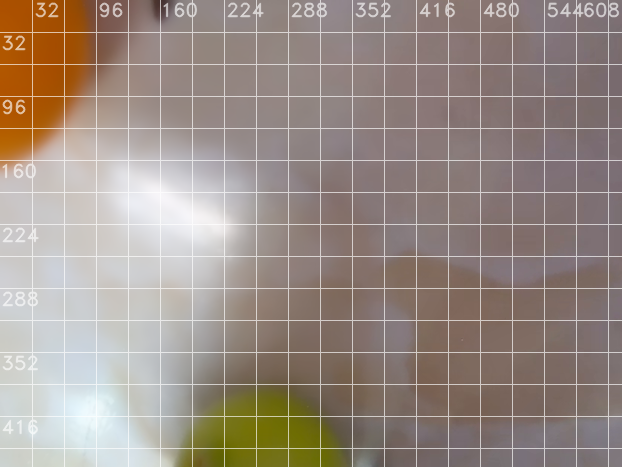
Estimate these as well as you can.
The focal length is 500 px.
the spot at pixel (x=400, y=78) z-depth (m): 0.07
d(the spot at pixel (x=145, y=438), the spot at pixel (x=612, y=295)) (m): 0.09
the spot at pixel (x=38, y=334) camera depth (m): 0.10
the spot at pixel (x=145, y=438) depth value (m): 0.10
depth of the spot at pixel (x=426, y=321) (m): 0.08
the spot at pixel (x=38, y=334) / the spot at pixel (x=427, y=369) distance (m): 0.07
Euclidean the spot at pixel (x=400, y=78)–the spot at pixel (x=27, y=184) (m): 0.06
